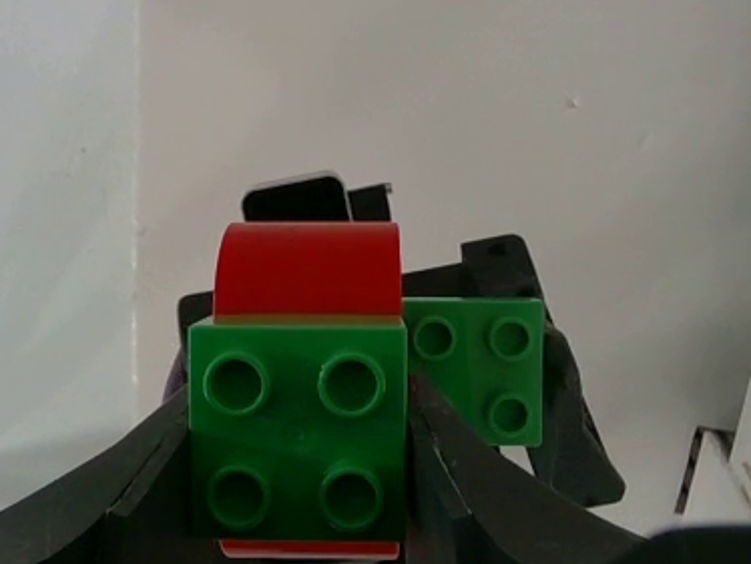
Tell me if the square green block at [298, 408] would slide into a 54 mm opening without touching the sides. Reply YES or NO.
YES
